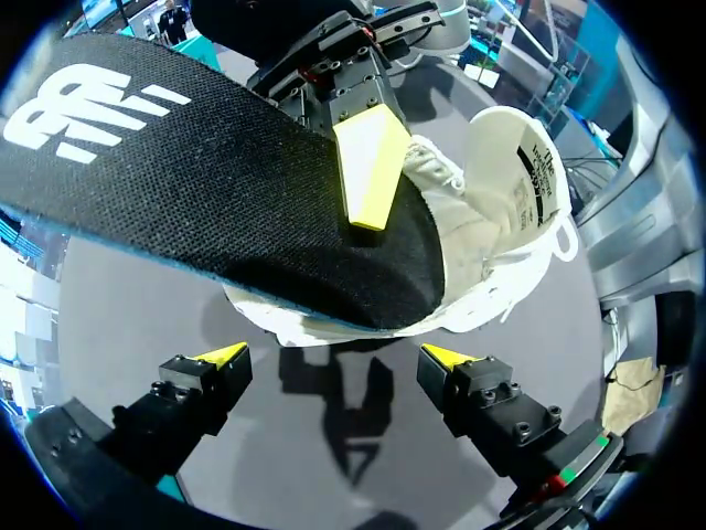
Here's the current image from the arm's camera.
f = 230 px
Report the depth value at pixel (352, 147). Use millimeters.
66 mm

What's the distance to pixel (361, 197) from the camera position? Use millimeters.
67 mm

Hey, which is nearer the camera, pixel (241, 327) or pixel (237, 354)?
pixel (237, 354)

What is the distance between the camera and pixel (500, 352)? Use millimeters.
182 mm

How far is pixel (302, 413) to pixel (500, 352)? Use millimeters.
194 mm

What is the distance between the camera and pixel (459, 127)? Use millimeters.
286 mm

